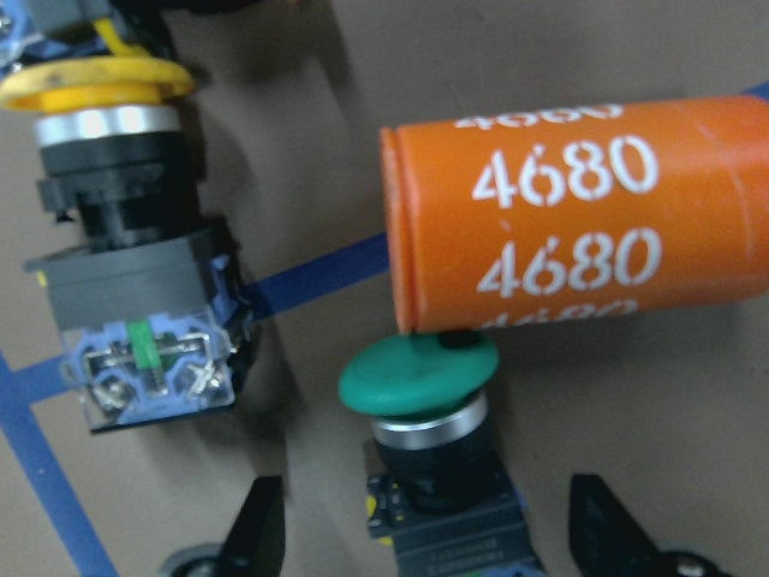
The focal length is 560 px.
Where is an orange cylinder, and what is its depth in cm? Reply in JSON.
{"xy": [609, 209], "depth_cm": 10.4}
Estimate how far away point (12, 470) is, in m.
0.154
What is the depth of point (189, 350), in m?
0.122
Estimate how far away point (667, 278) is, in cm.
11.0
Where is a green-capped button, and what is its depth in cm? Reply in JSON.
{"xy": [404, 375], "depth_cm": 12.7}
